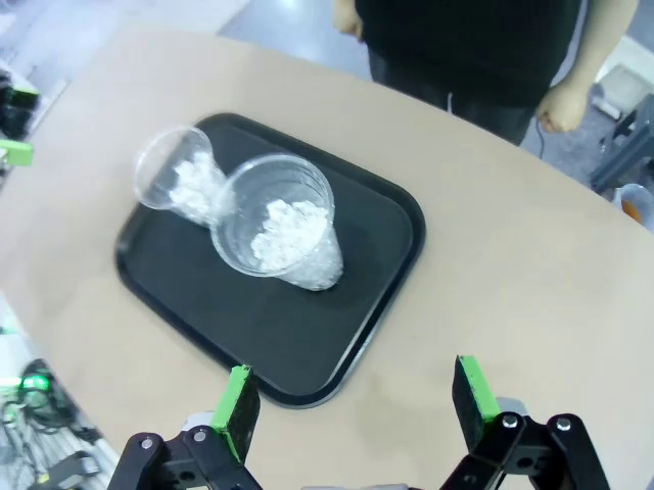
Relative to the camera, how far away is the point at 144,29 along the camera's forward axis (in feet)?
2.03

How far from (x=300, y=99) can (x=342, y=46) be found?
147.2 cm

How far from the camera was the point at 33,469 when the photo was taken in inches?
20.51

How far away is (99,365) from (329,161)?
40.3 cm

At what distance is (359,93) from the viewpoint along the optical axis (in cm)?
43.2

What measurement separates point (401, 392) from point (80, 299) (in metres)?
0.46

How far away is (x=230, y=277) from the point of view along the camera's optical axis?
409mm

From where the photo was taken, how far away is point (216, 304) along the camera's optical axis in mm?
404

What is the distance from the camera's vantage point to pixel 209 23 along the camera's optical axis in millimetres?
1979

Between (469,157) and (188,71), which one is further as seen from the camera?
(188,71)

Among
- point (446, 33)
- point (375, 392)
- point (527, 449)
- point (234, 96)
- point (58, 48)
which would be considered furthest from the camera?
point (58, 48)

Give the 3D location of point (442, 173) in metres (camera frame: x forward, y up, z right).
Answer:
(0.380, 0.090, 0.132)

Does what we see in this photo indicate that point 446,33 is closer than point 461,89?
Yes

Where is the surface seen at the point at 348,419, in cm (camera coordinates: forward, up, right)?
(33.9, -15.8, 2.8)

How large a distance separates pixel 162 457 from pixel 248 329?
30.4cm

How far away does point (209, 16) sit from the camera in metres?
2.01

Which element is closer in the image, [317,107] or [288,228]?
[288,228]

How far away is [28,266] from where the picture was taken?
0.53 meters

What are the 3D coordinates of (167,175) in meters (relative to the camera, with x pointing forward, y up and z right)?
(0.345, 0.082, -0.153)

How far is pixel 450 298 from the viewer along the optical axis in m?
0.35

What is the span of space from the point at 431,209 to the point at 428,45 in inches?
10.55

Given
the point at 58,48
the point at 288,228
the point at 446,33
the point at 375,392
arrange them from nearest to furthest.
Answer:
the point at 288,228 < the point at 375,392 < the point at 446,33 < the point at 58,48

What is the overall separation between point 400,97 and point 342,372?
1.054 feet
